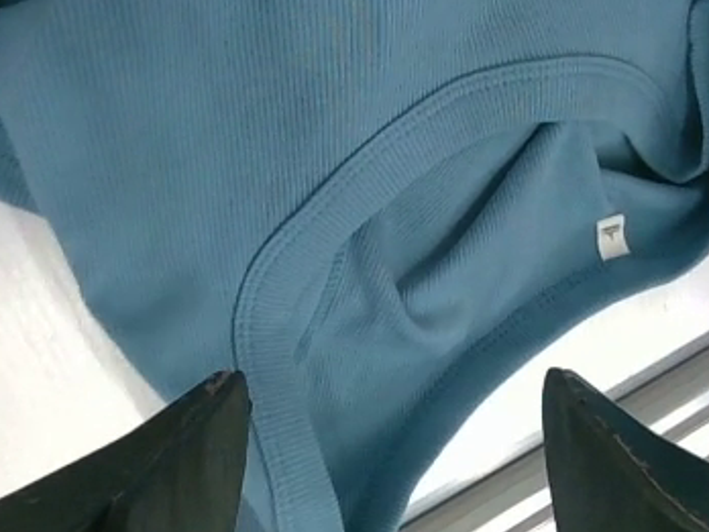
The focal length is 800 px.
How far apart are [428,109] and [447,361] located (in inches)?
3.84

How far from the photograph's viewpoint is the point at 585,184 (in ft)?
0.864

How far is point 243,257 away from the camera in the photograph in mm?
220

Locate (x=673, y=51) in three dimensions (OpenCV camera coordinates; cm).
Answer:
(10.4, -6.9, 25.5)

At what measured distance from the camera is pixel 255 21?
182mm

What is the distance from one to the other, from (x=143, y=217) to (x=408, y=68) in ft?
0.252

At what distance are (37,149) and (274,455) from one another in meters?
0.101

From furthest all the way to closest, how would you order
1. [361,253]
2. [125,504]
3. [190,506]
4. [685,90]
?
[685,90]
[361,253]
[190,506]
[125,504]

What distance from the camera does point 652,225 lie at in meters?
0.287

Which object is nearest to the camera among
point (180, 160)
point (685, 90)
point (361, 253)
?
point (180, 160)

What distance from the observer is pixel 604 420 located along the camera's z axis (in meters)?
0.112

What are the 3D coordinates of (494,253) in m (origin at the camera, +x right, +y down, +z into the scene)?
(0.045, -0.004, 0.256)

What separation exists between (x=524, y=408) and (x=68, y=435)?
0.556 ft

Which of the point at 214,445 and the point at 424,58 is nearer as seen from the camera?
the point at 214,445

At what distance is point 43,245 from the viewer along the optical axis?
8.30 inches

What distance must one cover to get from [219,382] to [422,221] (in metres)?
0.120

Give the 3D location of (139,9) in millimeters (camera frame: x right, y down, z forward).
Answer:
(-45, -53, 168)

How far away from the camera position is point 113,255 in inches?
7.96

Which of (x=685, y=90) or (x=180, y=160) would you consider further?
(x=685, y=90)

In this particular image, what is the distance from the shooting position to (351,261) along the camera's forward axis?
24.1 centimetres

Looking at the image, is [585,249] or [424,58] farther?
[585,249]

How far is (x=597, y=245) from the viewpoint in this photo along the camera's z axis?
11.29 inches

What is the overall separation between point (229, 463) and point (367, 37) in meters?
0.108
